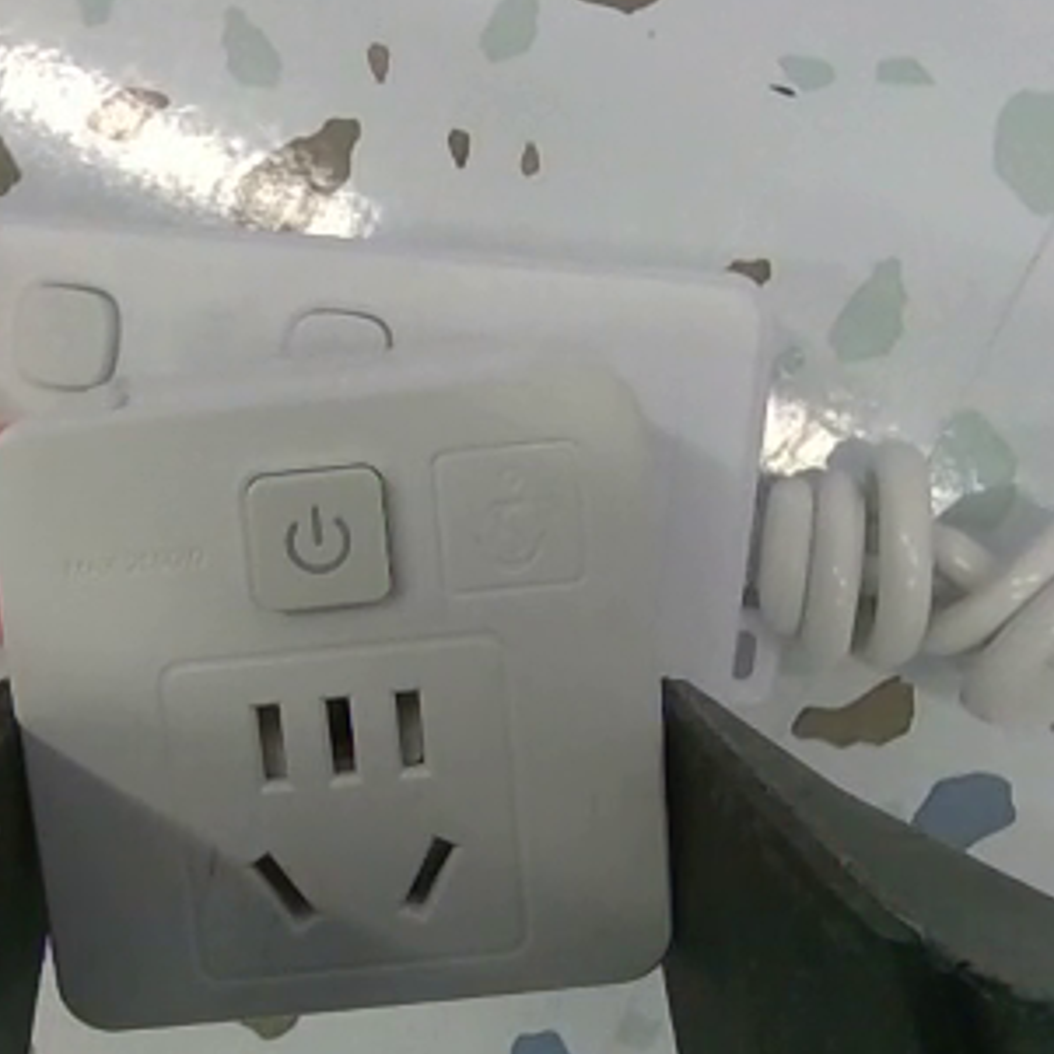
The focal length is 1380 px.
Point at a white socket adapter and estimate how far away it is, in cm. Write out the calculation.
Location: (327, 604)
Opposite edges: (307, 363), (370, 1004)
Size in the image = sqrt((370 - 307)^2 + (1004 - 363)^2) = 644 px
Physical size: about 6.0 cm
Depth = focal length * physical size / size in the image = 1380 * 6.0 / 644 = 12.9 cm
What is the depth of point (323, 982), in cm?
12.8
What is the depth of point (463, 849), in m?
0.125
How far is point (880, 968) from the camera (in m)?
0.080
